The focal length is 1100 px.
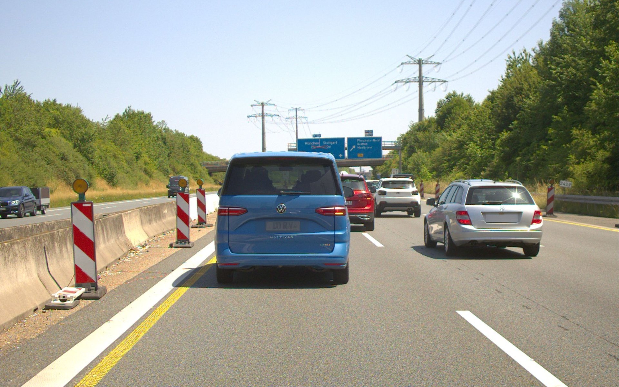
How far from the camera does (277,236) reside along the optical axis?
14.8 metres

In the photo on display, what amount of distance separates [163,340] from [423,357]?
2.54m

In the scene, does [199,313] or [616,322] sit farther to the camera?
[199,313]

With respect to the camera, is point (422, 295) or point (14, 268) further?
point (422, 295)

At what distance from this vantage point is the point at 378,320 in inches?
464

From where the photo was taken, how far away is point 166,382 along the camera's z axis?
8.21 meters

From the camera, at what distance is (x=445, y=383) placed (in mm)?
8169

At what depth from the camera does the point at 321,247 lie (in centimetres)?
1483

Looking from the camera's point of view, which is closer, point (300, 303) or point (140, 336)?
point (140, 336)

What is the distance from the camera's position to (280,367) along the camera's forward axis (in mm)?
8885

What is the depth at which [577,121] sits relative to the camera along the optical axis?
71.0 meters

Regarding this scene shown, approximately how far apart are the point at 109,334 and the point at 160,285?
481cm

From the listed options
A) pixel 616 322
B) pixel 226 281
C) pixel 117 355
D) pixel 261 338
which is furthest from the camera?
pixel 226 281

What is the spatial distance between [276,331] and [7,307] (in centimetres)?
271

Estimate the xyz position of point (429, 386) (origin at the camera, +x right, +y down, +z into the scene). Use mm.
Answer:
(887, 1424, 8042)

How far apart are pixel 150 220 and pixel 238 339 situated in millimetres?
16907

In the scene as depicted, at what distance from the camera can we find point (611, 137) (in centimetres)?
5388

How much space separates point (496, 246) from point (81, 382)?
1354cm

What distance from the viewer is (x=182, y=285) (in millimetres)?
15463

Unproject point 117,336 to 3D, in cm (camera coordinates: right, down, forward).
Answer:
(-182, 139, 1055)

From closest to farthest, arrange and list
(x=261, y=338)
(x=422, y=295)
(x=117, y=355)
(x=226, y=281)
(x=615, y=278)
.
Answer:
(x=117, y=355) < (x=261, y=338) < (x=422, y=295) < (x=226, y=281) < (x=615, y=278)

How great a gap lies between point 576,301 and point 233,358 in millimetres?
5691

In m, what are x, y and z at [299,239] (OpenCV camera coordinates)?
(-0.11, 0.66, 14.81)
